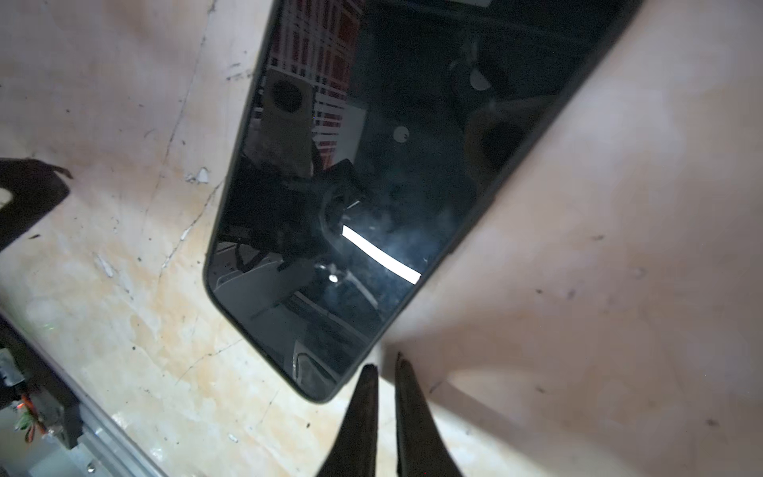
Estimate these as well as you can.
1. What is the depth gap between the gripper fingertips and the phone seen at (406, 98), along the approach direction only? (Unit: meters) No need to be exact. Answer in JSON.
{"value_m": 0.02}
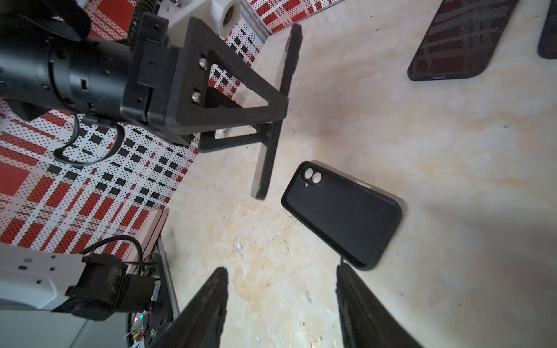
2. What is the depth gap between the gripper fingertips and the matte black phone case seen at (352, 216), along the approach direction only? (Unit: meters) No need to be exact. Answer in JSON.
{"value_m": 0.11}
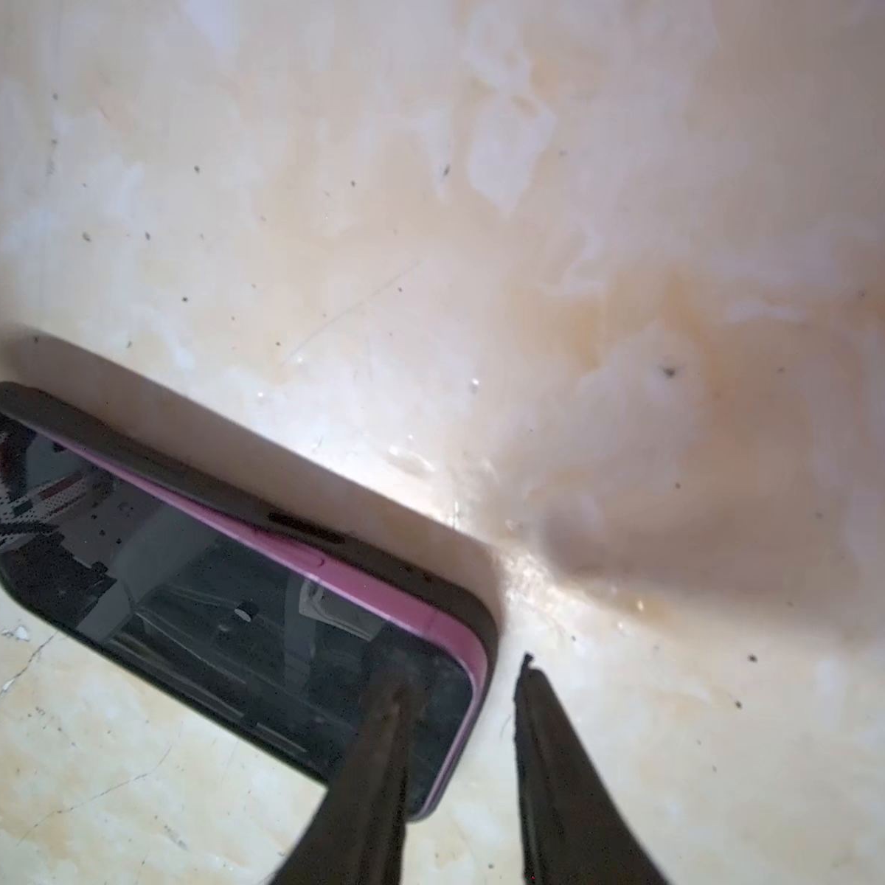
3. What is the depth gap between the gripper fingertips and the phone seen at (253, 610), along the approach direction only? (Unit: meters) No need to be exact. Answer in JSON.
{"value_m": 0.03}
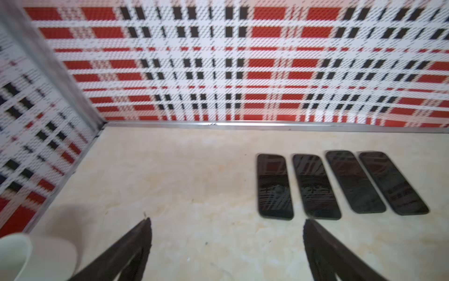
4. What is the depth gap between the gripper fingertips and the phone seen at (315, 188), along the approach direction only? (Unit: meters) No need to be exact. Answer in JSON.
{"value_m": 0.21}
